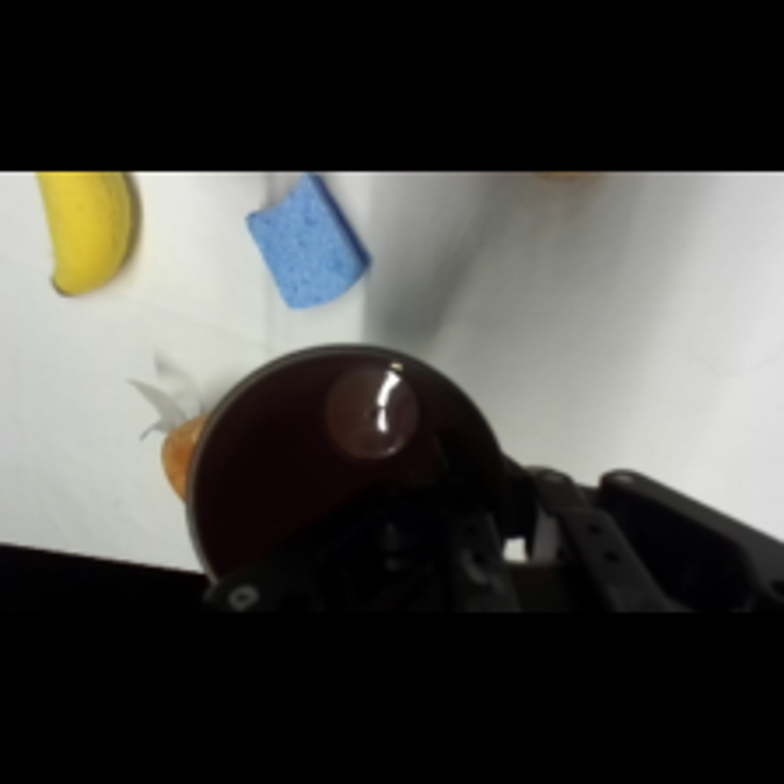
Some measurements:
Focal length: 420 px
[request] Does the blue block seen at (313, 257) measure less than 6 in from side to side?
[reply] Yes.
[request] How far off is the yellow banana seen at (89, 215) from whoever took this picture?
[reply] Roughly 28.8 cm.
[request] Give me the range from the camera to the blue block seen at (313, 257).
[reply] Roughly 27.8 cm.
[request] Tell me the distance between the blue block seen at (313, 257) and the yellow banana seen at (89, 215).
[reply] Roughly 15.8 cm.
